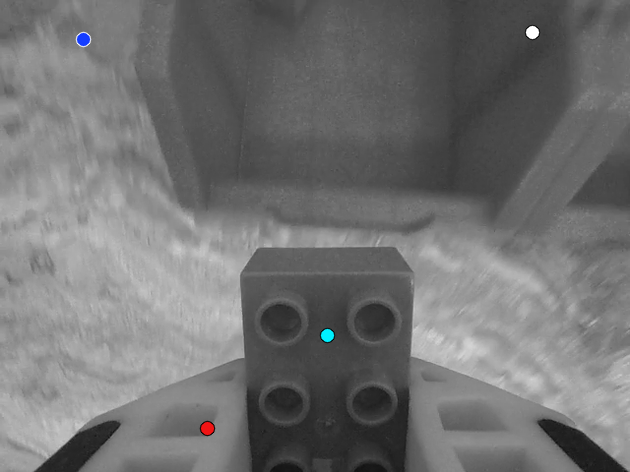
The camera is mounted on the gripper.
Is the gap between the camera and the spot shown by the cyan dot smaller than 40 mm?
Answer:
no
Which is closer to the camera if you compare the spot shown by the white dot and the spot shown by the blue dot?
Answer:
the spot shown by the white dot
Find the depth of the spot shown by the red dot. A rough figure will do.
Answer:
roughly 70 mm
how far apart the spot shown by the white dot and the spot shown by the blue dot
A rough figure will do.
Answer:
roughly 253 mm
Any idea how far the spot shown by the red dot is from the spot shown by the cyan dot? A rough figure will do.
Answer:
roughly 28 mm
